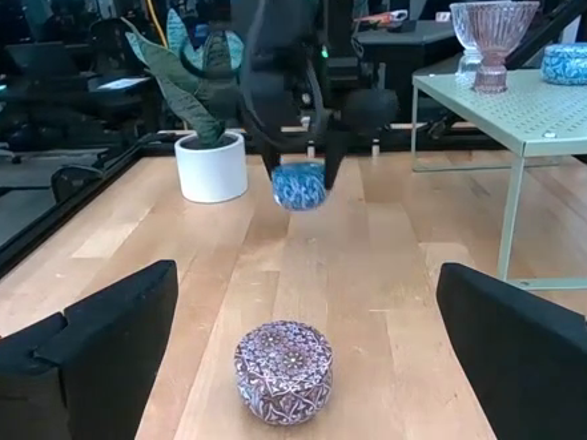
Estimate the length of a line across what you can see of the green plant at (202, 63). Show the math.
True size: about 10.0 cm
Edge pixels: (161, 89), (230, 47)
Size in pixels = sqrt((230 - 161)^2 + (89 - 47)^2) = 81 px
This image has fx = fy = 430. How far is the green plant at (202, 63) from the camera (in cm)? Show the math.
Depth = focal length * true size / size in pixels = 430 * 10.0 / 81 = 53.1 cm
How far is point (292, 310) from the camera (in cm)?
37.4
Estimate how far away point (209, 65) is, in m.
0.506
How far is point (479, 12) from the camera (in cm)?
45.7
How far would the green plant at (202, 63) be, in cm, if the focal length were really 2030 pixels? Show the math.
Depth = focal length * true size / size in pixels = 2030 * 10.0 / 81 = 250.6 cm
